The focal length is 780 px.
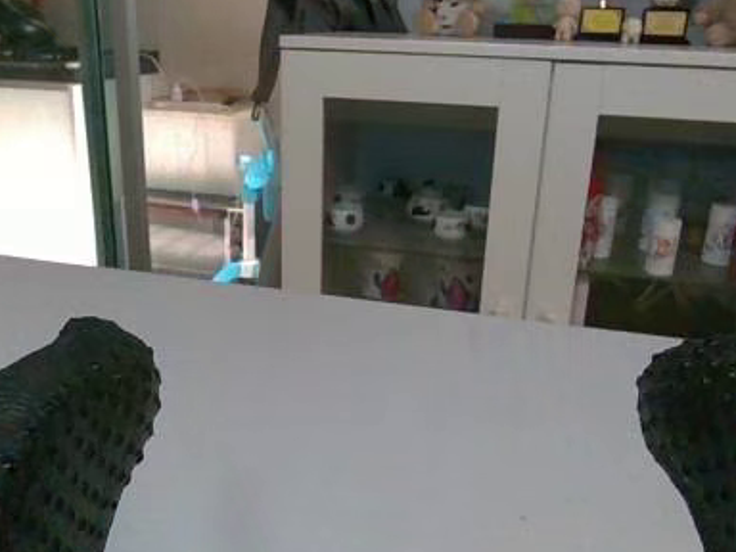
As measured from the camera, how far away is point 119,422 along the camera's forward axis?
0.09m

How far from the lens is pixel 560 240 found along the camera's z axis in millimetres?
969

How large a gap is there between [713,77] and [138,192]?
0.97 m

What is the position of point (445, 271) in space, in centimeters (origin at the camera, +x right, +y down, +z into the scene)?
(10.2, -0.6, 104.6)

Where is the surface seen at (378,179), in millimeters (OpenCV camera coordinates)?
(12, -132, 1060)

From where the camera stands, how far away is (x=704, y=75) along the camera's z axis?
2.877ft

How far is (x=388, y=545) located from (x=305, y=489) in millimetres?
51

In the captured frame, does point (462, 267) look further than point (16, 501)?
Yes

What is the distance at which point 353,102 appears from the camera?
3.217 ft

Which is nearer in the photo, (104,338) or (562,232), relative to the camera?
(104,338)

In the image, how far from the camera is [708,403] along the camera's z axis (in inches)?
3.66

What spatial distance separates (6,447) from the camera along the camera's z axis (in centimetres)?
6.7

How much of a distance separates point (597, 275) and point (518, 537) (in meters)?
0.71

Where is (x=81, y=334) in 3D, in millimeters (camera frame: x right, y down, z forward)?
(-35, 7, 94)

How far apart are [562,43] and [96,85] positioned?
2.602 feet

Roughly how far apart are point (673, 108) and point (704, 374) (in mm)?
880

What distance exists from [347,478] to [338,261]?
0.73m

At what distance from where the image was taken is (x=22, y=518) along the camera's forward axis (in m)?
0.07

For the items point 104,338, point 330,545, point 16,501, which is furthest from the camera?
point 330,545

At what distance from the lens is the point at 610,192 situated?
958 millimetres

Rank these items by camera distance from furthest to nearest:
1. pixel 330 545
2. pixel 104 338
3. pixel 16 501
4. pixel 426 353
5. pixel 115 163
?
pixel 115 163
pixel 426 353
pixel 330 545
pixel 104 338
pixel 16 501

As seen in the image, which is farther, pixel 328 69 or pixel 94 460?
pixel 328 69

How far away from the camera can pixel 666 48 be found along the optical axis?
92.2cm
